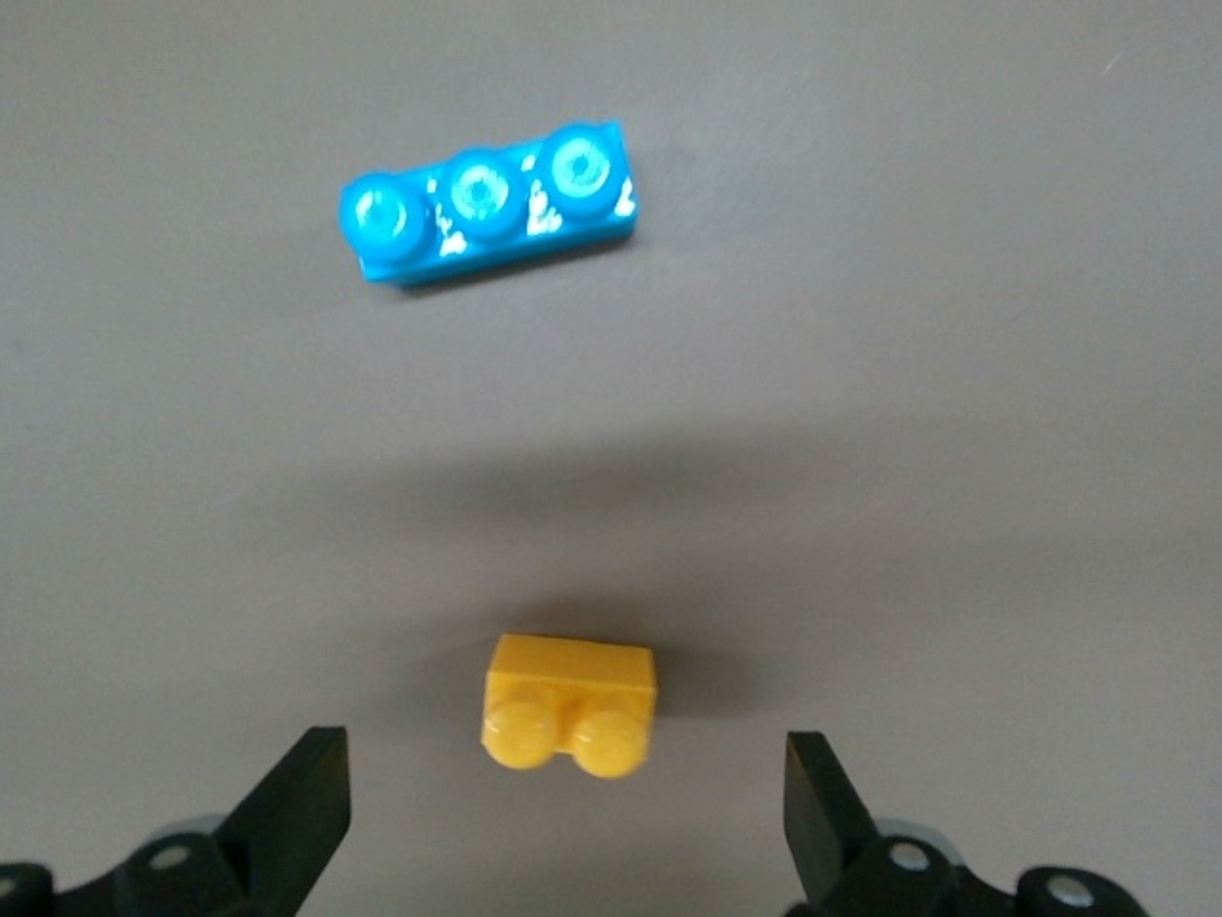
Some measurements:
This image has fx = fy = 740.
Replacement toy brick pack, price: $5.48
**Does the yellow block at [568, 702] measure less than 0.02 m from side to side?**
no

**longest dimension the yellow block at [568, 702]
(in m)**
0.063 m

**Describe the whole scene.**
Two plastic toy building blocks lie on a plain grey surface, a blue one with three studs near the top and a yellow one with two studs lower down. The black fingers of a gripper reach in from the bottom corners, on either side of the yellow block. Soft shadows fall across the surface.

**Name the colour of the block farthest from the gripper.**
The block farthest from the gripper is bright blue.

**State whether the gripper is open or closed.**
It is open.

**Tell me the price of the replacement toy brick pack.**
The replacement toy brick pack costs $5.48.

**What's the distance to the yellow block at [568, 702] from the camera position? (in m)**
0.274 m

